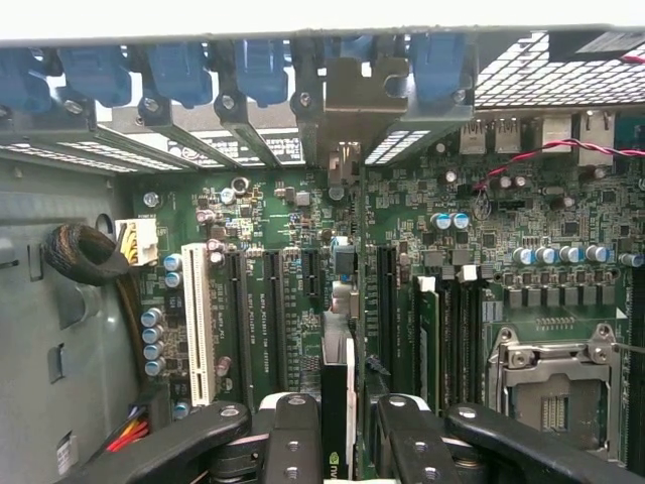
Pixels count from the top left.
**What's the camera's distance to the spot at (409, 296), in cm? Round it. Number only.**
22

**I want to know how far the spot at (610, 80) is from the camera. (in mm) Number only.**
142

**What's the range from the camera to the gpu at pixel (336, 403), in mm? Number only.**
126

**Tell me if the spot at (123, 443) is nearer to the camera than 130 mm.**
No

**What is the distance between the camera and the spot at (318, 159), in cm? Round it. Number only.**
19

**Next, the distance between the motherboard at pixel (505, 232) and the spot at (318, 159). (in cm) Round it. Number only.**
11

